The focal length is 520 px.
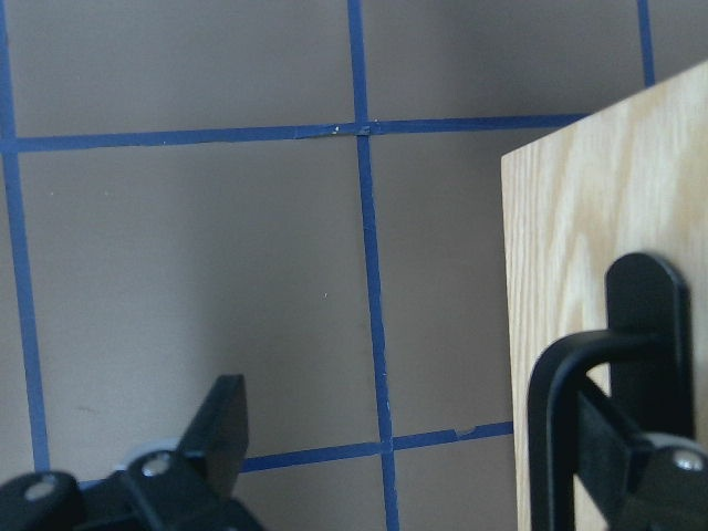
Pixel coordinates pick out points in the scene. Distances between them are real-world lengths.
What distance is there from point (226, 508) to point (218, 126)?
1.079ft

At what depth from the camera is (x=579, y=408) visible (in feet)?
0.425

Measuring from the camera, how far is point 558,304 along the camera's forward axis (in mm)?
243

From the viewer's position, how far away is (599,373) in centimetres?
19.8

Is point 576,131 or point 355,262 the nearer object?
point 576,131

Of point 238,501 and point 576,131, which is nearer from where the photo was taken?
point 238,501

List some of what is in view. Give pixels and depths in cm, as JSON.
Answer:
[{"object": "handle", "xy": [553, 443], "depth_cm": 13.8}]

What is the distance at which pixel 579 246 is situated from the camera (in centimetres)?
22.4

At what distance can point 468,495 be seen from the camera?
0.401 meters

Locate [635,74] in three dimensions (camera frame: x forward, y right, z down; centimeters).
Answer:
(41.5, 21.9, -15.2)

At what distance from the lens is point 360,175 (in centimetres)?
38.4

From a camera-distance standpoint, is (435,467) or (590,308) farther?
(435,467)

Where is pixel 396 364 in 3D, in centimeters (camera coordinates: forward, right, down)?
(39.1, 2.5, 7.6)

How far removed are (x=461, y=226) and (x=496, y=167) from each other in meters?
0.053

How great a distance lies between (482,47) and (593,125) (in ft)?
0.700

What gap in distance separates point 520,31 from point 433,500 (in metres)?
0.368

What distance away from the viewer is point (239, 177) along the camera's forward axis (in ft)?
1.219

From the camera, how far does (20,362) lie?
0.352 metres
